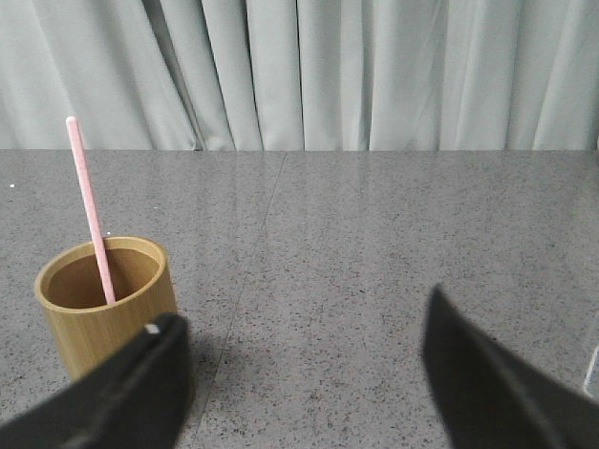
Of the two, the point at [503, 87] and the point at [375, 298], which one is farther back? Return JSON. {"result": "point at [503, 87]"}
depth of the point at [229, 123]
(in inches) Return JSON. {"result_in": 30.7}
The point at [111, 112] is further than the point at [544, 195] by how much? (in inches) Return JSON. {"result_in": 6.2}
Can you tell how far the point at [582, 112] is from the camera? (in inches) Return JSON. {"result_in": 28.0}
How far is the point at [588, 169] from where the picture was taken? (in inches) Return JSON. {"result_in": 27.0}
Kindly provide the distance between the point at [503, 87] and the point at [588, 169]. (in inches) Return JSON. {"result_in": 6.7}
